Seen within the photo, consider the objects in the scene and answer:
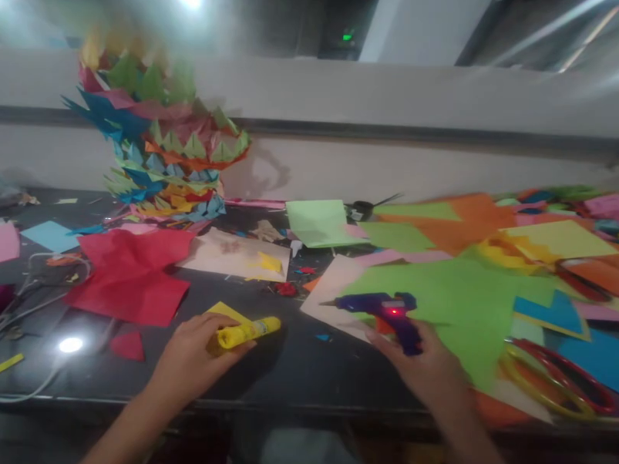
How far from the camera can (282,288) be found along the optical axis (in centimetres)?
40.1

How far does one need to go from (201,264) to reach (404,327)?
1.098ft

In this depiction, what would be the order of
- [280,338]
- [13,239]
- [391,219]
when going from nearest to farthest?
[280,338] < [13,239] < [391,219]

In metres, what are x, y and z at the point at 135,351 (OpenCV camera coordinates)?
(-0.220, 0.205, 0.259)

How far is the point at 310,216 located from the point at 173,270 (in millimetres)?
353

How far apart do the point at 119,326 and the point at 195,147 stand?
14.13 inches

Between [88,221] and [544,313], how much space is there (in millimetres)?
905

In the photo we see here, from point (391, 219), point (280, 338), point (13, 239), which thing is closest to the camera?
point (280, 338)

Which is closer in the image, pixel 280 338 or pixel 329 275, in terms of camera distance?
pixel 280 338

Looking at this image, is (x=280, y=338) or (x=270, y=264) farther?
(x=270, y=264)

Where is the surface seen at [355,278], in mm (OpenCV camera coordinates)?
(78, 115, 468)

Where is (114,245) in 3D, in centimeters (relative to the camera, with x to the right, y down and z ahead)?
(-33.9, 3.2, 35.7)

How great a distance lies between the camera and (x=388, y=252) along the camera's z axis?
56.7 centimetres

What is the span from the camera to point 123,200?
1.415ft

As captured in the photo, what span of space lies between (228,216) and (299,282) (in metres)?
0.31

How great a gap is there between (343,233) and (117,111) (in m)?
0.51

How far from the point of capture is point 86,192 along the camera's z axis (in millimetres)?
588

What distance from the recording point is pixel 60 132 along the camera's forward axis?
485 millimetres

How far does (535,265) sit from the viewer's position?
23.41 inches

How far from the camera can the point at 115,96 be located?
26.9 cm

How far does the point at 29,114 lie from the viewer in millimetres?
465

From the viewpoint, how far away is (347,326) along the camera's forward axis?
14.39 inches
